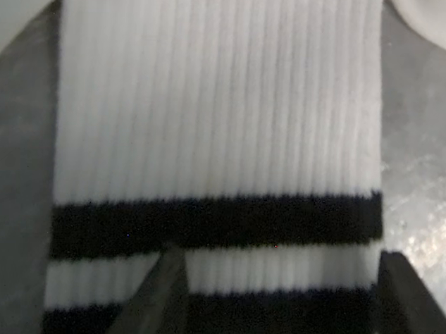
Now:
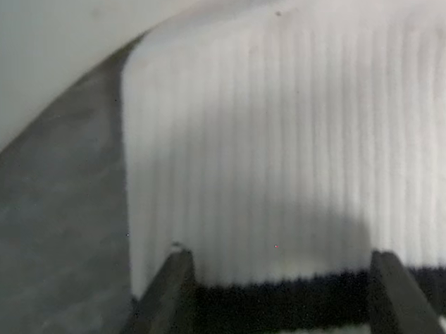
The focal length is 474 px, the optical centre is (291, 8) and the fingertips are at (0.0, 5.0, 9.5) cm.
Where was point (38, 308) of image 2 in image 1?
[38, 226]
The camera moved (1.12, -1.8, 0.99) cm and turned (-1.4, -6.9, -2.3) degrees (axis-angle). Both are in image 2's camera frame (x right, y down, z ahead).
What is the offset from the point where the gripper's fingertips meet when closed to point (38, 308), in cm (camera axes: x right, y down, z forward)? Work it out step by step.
Match in image 1: (38, 226)
Lens distortion: small
Without the rotation = (38, 226) rotated by (1.4, 6.9, 2.3) degrees = (102, 192)
Disparity in y = 192 - 308 = -116 px
Pixels from centre = 192 - 8 = 184 px
Depth = (focal length * move down - pixels from centre * move ahead) / disparity = (474 * (-1.8) - 184 * 0.99) / (-116) = (-853.2 - 182.16) / (-116) = -1035.36 / (-116) = 8.9 cm
Right of the camera ~ -4.8 cm
Down from the camera ~ 5.3 cm
From the fingertips = (right, down, depth) - fingertips = (-4.8, 5.3, 8.9) - (0.0, 5.0, 9.5) = (-4.8, 0.3, -0.6) cm
Between the fingers? maybe
